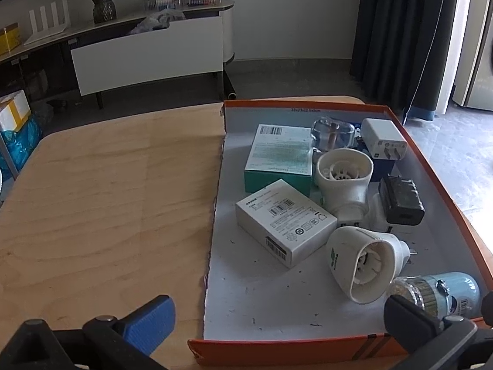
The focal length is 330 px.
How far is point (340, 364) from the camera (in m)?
0.216
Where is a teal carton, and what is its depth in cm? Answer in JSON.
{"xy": [278, 162], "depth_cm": 33.0}
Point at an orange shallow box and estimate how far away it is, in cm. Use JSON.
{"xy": [445, 200], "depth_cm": 28.5}
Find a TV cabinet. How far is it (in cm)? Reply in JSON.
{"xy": [143, 53], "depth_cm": 100.4}
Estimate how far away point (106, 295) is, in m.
0.246
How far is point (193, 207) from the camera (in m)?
0.325
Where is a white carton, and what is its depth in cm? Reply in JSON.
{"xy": [282, 223], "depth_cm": 27.6}
